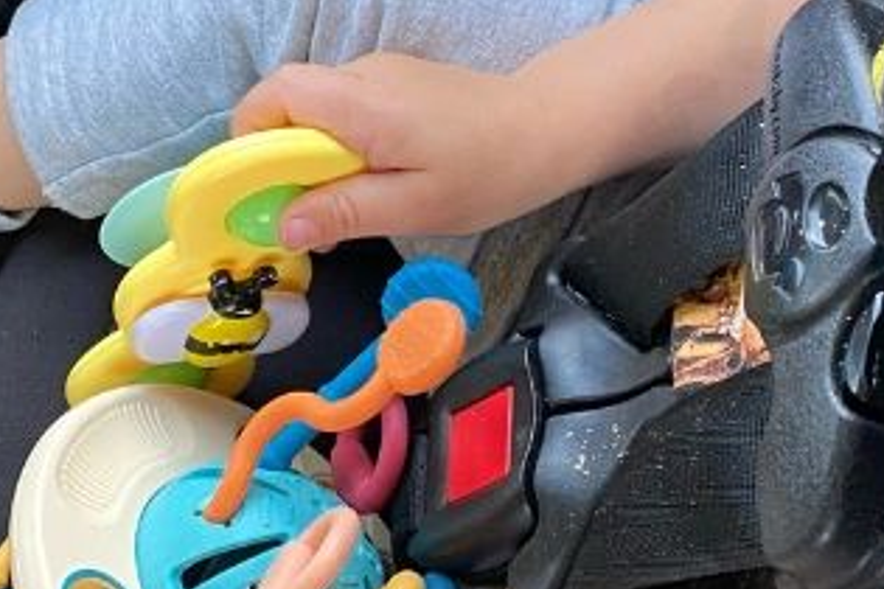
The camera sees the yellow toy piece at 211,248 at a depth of 77.4 centimetres.
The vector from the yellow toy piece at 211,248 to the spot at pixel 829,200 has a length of 18.3 centimetres.
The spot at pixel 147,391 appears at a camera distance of 82.1 centimetres.
